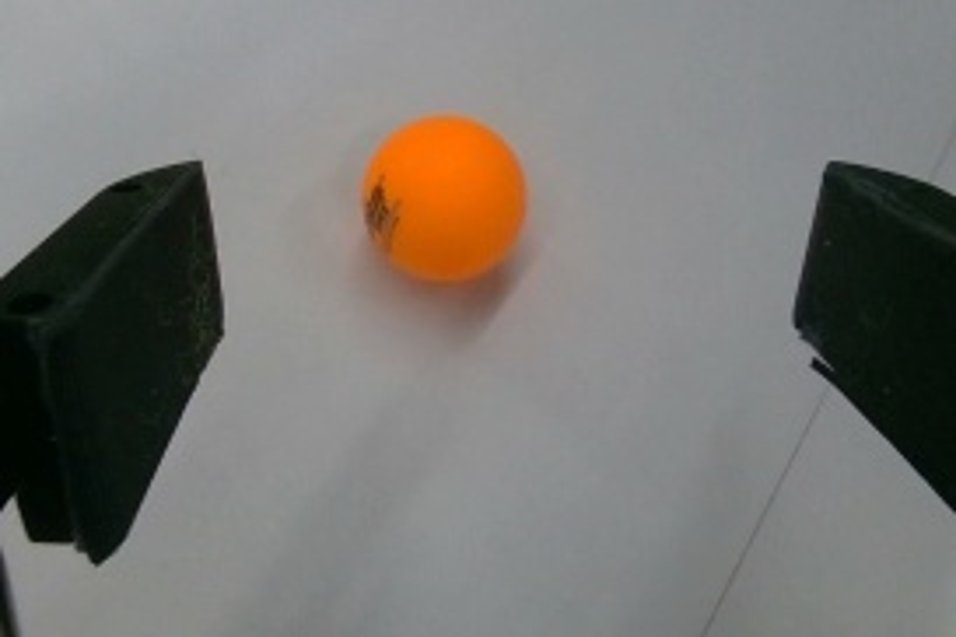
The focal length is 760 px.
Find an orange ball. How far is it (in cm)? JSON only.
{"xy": [442, 176], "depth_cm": 16.8}
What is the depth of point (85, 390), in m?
0.072
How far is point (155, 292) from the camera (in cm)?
8.5
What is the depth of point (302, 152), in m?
0.210
